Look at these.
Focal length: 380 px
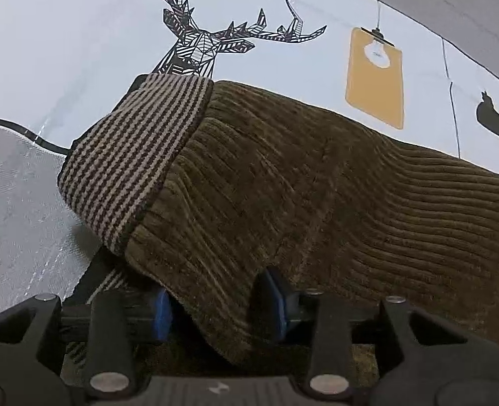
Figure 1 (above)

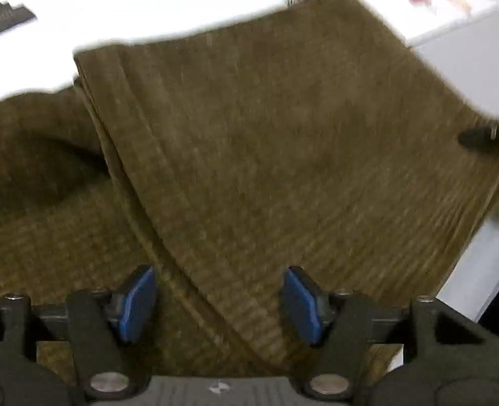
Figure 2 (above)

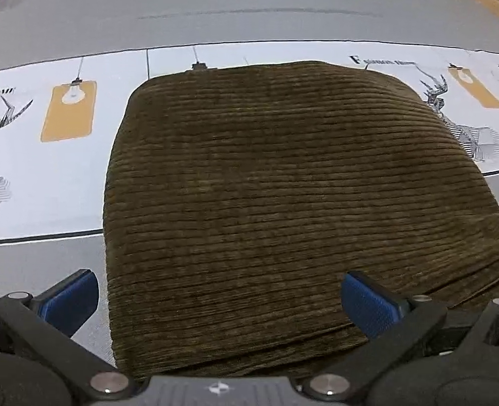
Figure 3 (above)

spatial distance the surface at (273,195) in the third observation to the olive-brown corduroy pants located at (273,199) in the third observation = 0.3 centimeters.
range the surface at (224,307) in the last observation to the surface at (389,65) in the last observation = 49.2 centimeters.
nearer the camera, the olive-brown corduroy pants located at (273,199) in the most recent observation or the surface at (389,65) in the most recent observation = The olive-brown corduroy pants located at (273,199) in the most recent observation.
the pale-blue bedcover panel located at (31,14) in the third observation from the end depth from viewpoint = 23.6 centimeters.
